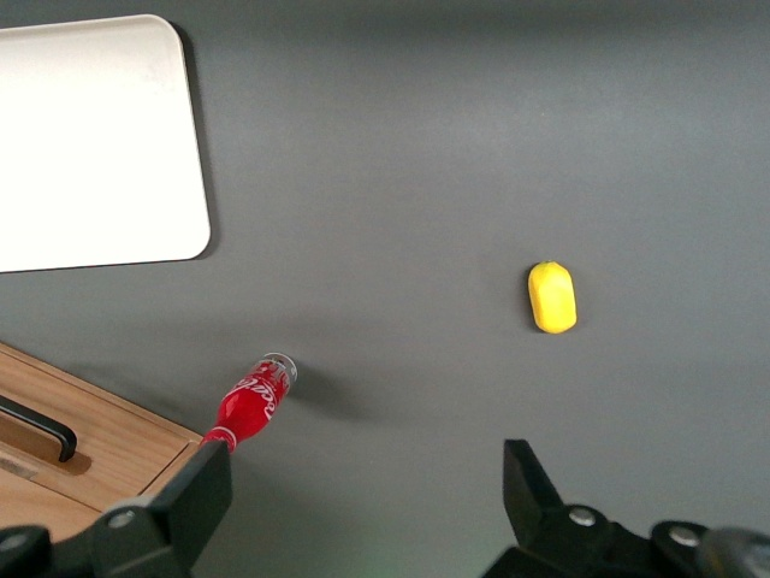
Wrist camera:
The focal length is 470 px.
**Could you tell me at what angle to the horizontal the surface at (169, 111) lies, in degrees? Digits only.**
1

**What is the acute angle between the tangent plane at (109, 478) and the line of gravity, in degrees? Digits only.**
2

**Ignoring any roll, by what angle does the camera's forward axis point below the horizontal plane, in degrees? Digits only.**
78

